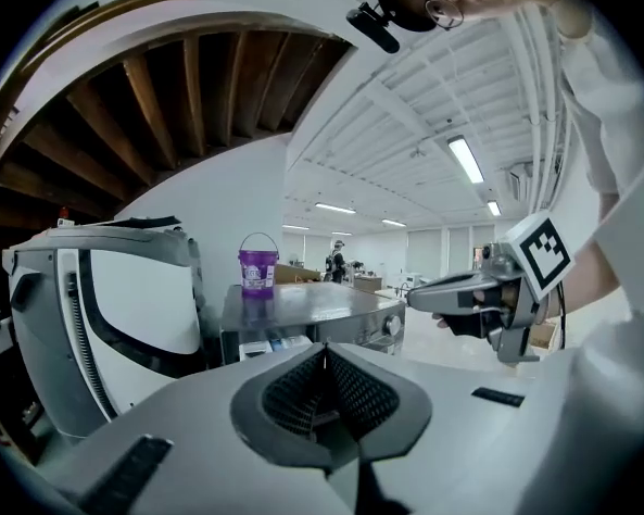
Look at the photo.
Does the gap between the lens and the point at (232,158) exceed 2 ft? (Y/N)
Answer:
Y.
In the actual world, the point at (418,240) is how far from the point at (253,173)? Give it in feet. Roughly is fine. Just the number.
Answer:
19
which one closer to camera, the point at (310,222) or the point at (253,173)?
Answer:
point at (253,173)
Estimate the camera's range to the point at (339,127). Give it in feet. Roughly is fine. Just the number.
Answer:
6
